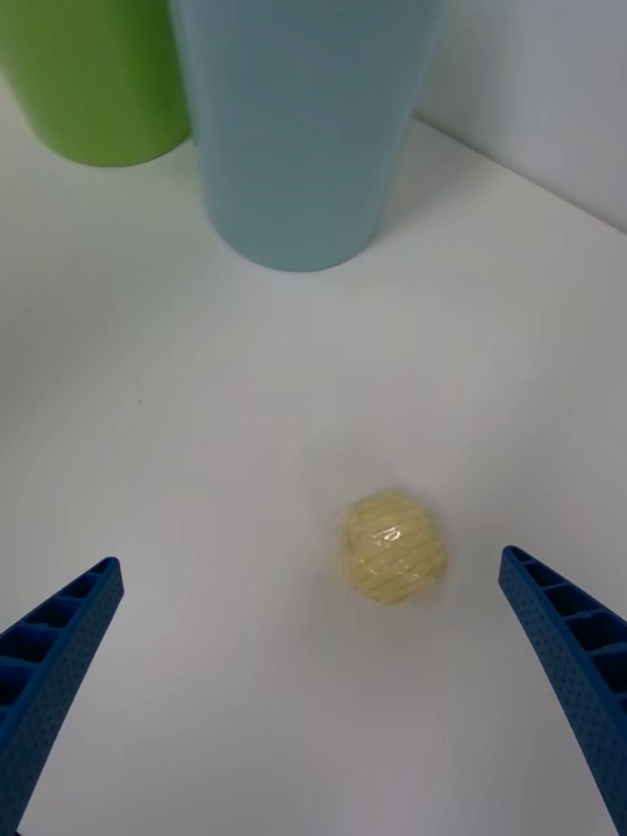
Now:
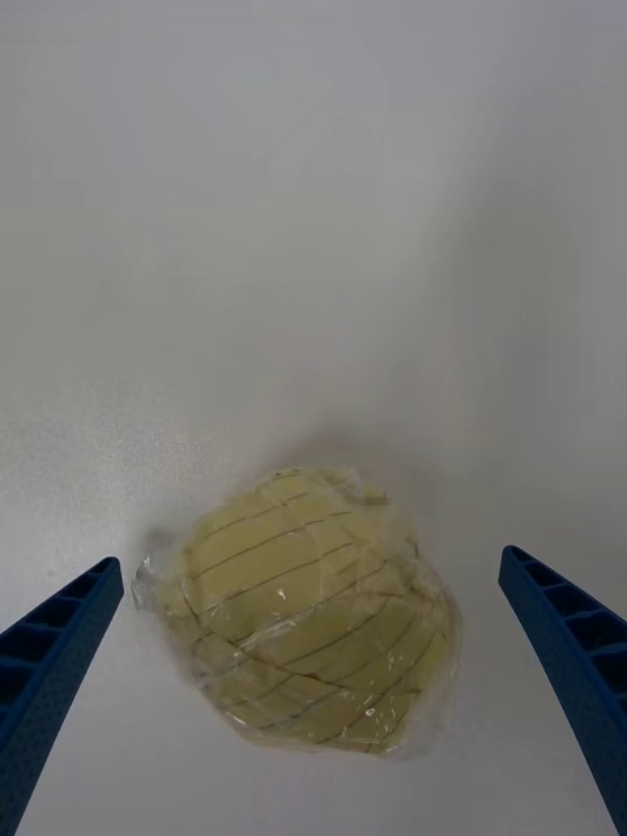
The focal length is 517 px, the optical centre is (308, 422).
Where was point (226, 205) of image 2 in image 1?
[375, 392]
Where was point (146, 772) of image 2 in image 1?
[297, 634]
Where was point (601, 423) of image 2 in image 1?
[526, 512]
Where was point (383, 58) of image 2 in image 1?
[445, 348]
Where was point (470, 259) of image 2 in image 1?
[474, 432]
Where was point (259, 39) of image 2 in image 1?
[397, 333]
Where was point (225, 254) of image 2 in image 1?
[372, 410]
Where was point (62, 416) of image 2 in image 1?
[293, 461]
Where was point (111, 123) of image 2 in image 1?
[334, 352]
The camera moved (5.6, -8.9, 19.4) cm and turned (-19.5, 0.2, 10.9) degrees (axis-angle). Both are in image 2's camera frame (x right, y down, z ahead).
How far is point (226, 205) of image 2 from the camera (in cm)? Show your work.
Match in image 1: (375, 392)
Lens distortion: small
Corrected for the turn = (375, 392) rotated by (19.5, -0.2, -10.9) degrees = (354, 192)
Parallax in x = 354 - 226 = 128 px
Pixels from centre = 354 - 308 = 46 px
Depth = (focal length * move right - pixels from centre * move ahead) / parallax = (517 * 5.6 - 46 * 19.4) / 128 = (2895.2 - 892.4) / 128 = 2002.8 / 128 = 15.6 cm
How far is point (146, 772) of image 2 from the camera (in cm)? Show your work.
Match in image 1: (297, 634)
Lens distortion: too large to triangulate
Depth ~ 15.5 cm
